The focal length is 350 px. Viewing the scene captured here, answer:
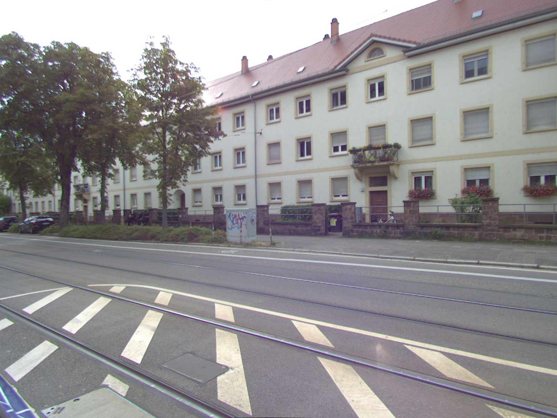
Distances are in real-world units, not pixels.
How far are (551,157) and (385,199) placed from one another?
8180mm

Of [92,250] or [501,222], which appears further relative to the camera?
[92,250]

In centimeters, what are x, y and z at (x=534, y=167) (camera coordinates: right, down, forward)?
(1247, -196, 1723)

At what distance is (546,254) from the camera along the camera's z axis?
10119 millimetres

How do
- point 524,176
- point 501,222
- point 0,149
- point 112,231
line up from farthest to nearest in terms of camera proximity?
point 0,149
point 112,231
point 524,176
point 501,222

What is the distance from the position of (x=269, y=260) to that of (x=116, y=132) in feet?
50.5

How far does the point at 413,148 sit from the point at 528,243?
9526mm

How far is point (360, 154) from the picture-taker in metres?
22.1

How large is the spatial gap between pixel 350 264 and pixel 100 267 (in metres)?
6.81

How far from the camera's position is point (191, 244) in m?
15.9

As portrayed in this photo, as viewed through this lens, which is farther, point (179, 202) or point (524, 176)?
point (179, 202)

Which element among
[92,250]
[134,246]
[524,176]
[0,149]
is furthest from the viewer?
[0,149]

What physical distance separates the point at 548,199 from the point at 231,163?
21.1 meters

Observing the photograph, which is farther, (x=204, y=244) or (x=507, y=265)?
(x=204, y=244)

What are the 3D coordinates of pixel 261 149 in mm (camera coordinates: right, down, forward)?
(-1308, -4500, 27217)

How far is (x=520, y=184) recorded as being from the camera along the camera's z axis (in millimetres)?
17425

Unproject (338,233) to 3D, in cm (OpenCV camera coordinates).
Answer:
(320, 127, 1849)

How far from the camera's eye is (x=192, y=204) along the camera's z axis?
32337mm

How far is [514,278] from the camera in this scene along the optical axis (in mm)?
7078

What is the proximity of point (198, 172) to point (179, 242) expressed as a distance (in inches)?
640

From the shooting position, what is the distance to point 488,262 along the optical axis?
9612 mm

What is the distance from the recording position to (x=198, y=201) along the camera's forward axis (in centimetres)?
3216

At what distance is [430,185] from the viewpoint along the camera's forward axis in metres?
24.3
